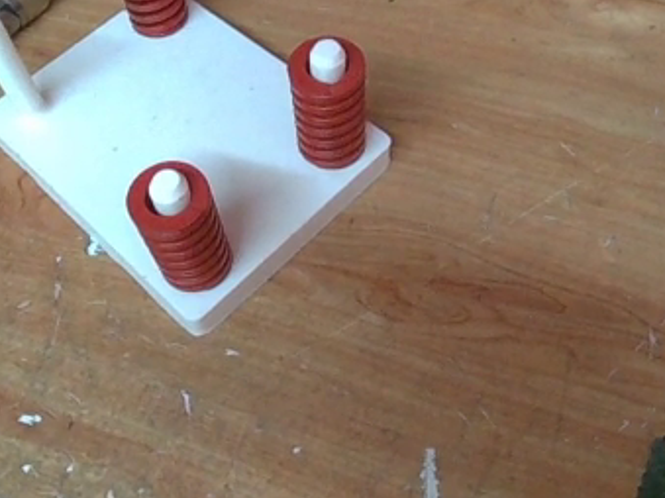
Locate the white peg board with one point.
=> <222, 120>
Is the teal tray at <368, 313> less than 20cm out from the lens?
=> no teal tray visible
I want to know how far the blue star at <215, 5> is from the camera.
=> blue star not found
